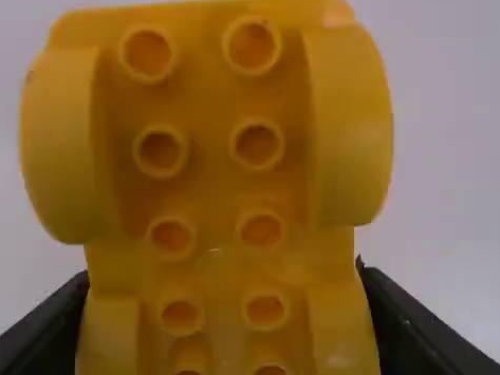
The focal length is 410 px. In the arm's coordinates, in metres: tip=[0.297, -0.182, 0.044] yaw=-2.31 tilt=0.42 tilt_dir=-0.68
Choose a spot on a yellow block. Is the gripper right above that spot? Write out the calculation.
Yellow block: at (209, 191)
Spot straight below the gripper: (230, 292)
Error right in the picture ≈ -0.003 m
Error up in the picture ≈ 0.027 m
Picture right, in the arm's axes = (cos(yaw), sin(yaw)) = (cos(-2.31), sin(-2.31)) = (-0.674, -0.739)
Picture up, in the arm's axes = (-sin(yaw), cos(yaw)) = (0.739, -0.674)
Move = error right × picture right + error up × picture up = -0.003 × (-0.674, -0.739) + 0.027 × (0.739, -0.674) = (0.022, -0.016) m
Goal = tip + move = (0.297, -0.182) + (0.022, -0.016) = (0.319, -0.198) m
Length of the move = √(0.022² + (-0.016)²) = 0.027 m
Lined up (within 0.02 m)? 0.027 ≥ 0.02, so no
